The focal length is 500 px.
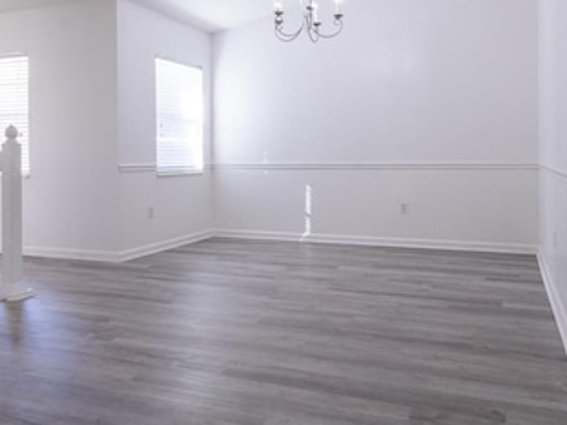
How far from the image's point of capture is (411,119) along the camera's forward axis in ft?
16.9

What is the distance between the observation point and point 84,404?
6.85 feet

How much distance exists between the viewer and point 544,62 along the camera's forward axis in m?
3.86

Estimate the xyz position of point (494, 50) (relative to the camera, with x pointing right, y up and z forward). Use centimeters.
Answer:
(210, 161, 470)

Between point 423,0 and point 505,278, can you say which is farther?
point 423,0

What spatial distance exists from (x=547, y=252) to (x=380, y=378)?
221 centimetres

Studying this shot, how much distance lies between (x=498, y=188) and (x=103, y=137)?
12.7 ft

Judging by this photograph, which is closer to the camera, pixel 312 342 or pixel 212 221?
pixel 312 342

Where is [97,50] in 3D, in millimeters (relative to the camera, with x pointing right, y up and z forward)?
(-1765, 1563, 4699)

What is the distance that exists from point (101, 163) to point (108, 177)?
0.16 m

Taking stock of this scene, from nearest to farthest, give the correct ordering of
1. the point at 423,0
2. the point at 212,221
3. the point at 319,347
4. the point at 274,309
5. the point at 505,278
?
the point at 319,347
the point at 274,309
the point at 505,278
the point at 423,0
the point at 212,221

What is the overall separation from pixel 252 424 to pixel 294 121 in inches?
167

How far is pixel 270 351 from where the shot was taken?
8.47ft

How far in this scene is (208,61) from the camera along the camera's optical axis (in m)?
6.04

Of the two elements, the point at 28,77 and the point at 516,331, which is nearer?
the point at 516,331

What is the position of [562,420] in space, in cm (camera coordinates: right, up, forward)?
(101, -74, 185)

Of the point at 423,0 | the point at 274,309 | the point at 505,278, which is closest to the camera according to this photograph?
the point at 274,309

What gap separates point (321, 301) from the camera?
3.41 metres

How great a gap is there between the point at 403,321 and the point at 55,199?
3697 millimetres

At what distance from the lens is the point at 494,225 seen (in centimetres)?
496

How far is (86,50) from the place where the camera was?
4.75 metres

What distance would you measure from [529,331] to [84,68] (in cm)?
434

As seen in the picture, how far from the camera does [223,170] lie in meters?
6.21
